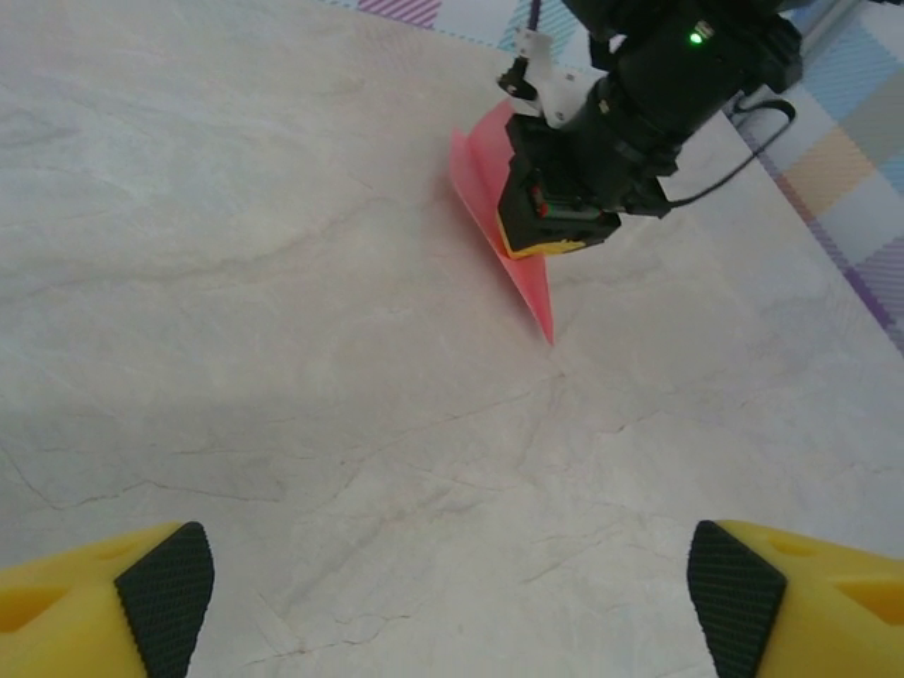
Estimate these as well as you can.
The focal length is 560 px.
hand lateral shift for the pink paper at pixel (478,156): right 27 millimeters
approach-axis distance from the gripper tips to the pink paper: 394 millimeters
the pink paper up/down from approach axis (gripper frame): up 11 millimeters
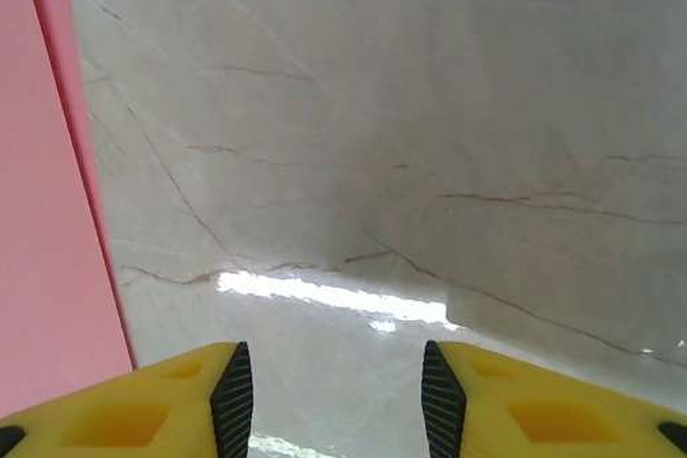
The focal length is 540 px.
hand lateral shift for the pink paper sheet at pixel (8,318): left 94 millimeters
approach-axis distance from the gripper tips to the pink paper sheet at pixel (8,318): 50 millimeters
